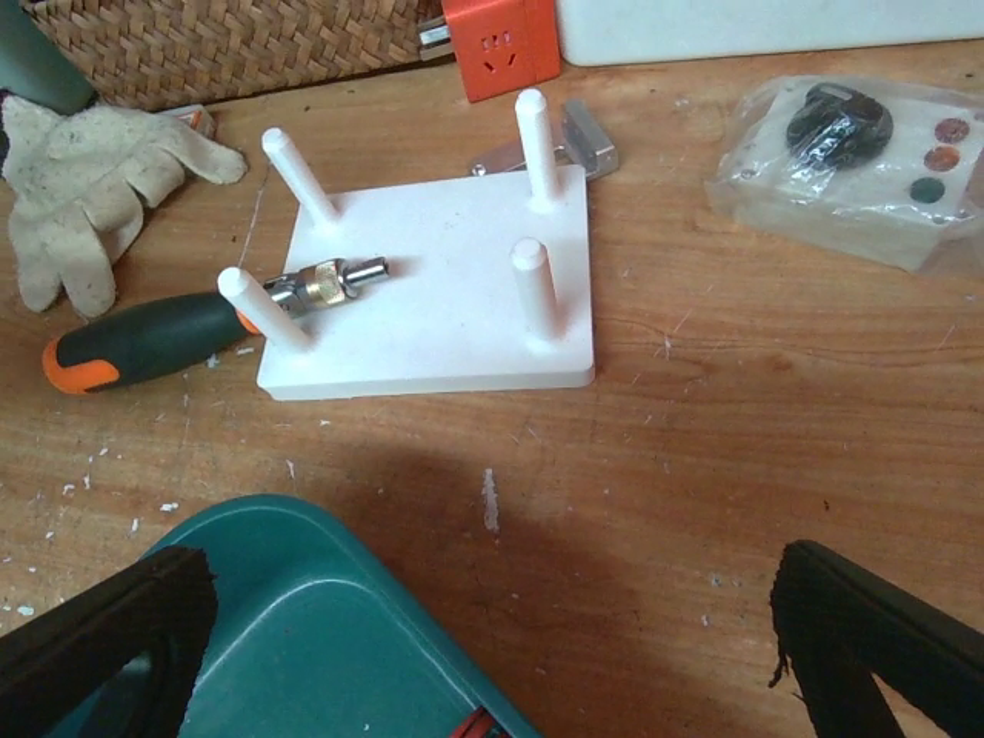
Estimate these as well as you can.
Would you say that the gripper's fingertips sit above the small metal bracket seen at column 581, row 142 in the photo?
no
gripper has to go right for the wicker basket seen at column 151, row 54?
no
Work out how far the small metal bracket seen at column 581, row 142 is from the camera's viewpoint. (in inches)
around 12.2 in
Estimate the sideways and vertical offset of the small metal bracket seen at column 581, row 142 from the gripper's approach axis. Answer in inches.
right by 1.7 in / up by 1.4 in
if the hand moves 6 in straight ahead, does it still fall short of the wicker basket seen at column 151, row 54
yes
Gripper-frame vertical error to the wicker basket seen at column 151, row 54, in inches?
up by 3.2 in
